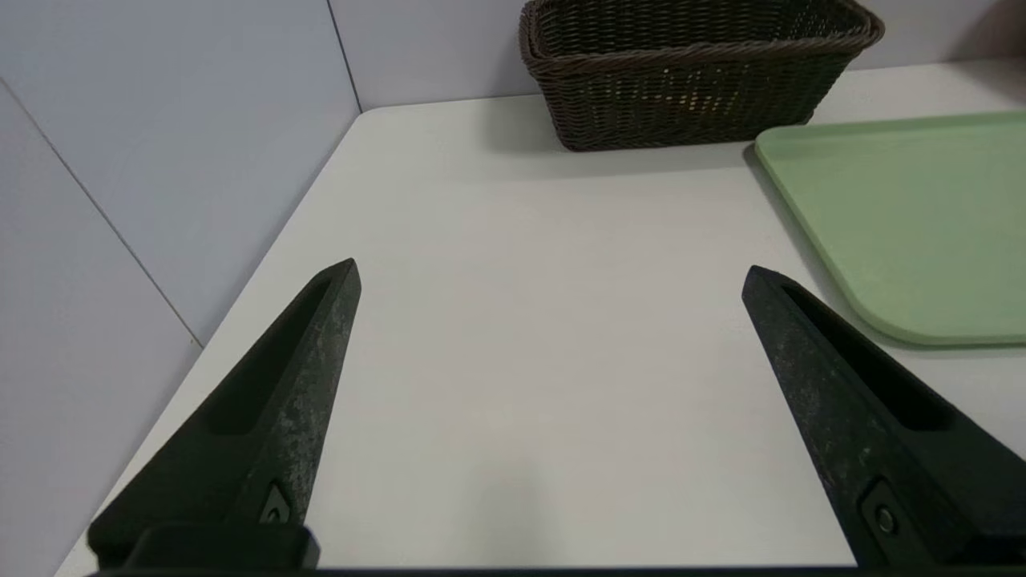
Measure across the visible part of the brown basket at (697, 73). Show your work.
Real size ≈ 26.0 cm
Edge pixels: (531, 76), (840, 76)
Apparent size = 840 - 531 = 309 px
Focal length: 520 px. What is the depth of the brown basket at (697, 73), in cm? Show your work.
Distance from the camera = focal length * real size / apparent size = 520 * 26.0 / 309 = 43.8 cm
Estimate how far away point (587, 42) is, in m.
0.574
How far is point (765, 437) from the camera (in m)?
0.261
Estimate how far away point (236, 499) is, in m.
0.064
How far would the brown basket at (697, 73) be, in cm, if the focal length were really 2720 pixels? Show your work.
Distance from the camera = focal length * real size / apparent size = 2720 * 26.0 / 309 = 228.9 cm
